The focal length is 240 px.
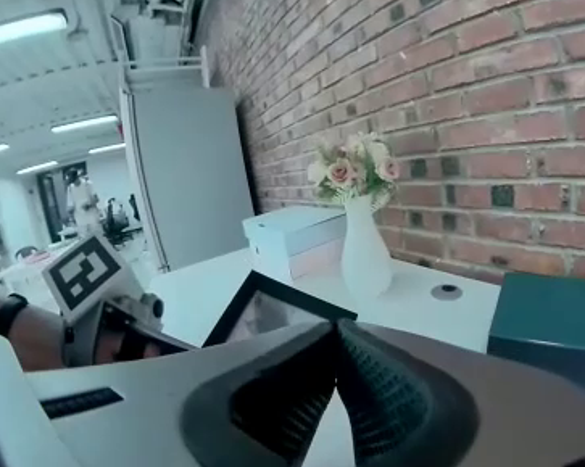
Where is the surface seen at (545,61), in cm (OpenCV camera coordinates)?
(37.9, -25.3, 19.1)

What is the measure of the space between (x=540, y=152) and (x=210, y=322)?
70.8 cm

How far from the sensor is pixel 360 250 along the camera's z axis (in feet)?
1.512

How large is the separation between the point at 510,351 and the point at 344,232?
0.528 meters

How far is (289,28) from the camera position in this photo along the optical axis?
72.0 cm

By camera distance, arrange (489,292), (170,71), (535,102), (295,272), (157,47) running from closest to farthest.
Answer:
(535,102) < (489,292) < (295,272) < (170,71) < (157,47)

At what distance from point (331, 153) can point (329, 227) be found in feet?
0.997

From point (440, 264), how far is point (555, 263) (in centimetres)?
24.7

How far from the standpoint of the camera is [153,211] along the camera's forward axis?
113.3cm

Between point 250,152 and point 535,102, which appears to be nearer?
point 535,102

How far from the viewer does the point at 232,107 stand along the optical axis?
1.219 m

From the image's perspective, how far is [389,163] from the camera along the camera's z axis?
35.3cm

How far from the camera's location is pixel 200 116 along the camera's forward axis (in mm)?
1150

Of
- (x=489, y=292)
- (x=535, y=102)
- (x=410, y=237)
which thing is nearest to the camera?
(x=535, y=102)

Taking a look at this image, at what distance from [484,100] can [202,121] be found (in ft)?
4.018

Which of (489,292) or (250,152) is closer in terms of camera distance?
(489,292)

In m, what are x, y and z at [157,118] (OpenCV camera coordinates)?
(-0.675, -0.531, 1.055)

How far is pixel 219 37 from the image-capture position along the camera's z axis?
1.405 metres

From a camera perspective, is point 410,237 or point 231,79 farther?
point 231,79

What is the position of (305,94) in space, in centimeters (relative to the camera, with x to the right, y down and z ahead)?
(3.3, -47.9, 75.8)

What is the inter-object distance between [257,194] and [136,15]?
222.0 cm

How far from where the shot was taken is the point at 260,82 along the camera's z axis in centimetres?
104.0

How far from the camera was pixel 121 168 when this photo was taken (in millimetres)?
3989
